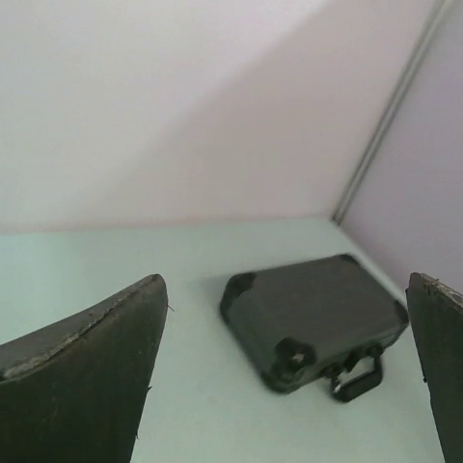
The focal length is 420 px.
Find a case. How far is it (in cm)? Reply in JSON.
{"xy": [314, 317], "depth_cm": 71.5}
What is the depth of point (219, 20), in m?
0.723
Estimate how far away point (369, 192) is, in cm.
118.6
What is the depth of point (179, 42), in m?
0.710
